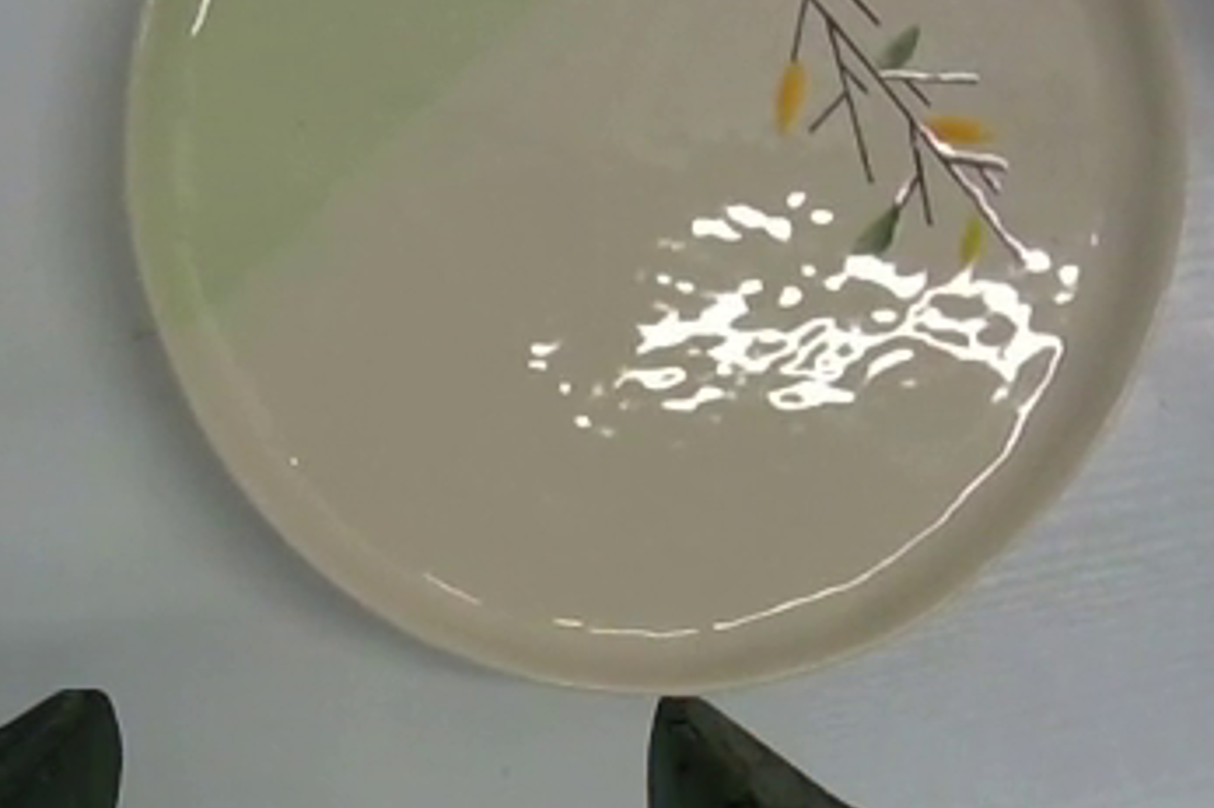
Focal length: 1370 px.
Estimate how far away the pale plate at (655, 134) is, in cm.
27.7
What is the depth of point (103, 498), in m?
0.29
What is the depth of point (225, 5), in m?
0.26
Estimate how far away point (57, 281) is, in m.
0.28
